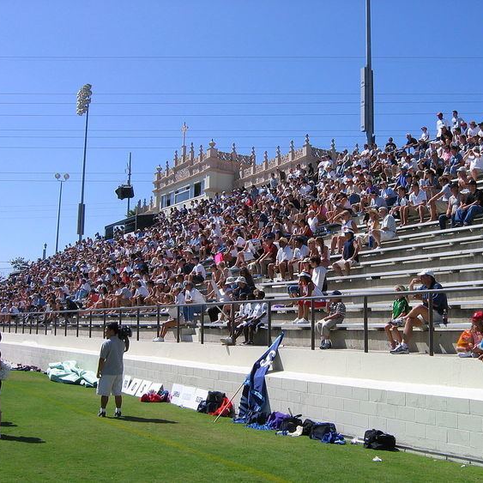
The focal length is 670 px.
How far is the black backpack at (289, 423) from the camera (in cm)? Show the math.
Edge pixels: (279, 425), (303, 425)
Physical span: about 37.8 cm
Apparent span = 303 - 279 = 24 px
Depth = focal length * physical span / apparent span = 670 * 37.8 / 24 = 1055.2 cm
